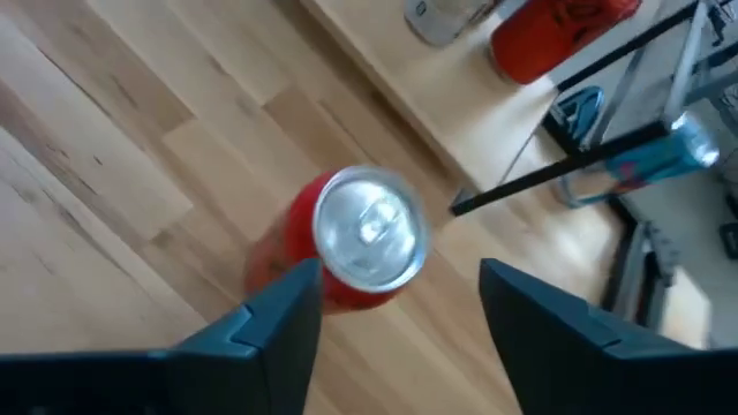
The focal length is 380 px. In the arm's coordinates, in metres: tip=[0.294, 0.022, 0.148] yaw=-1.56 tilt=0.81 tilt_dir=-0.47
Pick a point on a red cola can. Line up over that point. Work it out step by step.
Red cola can: at (352, 224)
Where the gripper would land: (354, 289)
Error right in the image ≈ -0.001 m
Error up in the image ≈ 0.026 m
Image right, in the arm's axes = (cos(yaw), sin(yaw)) = (cos(-1.56), sin(-1.56)) = (0.011, -1.000)
Image up, in the arm's axes = (-sin(yaw), cos(yaw)) = (1.000, 0.011)
Move = error right · image right + error up · image up = -0.001 · (0.011, -1.000) + 0.026 · (1.000, 0.011) = (0.026, 0.001) m
New position = tip + move = (0.294, 0.022) + (0.026, 0.001) = (0.320, 0.023) m
Length of the move = √(0.026² + 0.001²) = 0.026 m
Already lined up (within 0.02 m)? 0.026 ≥ 0.02, so no
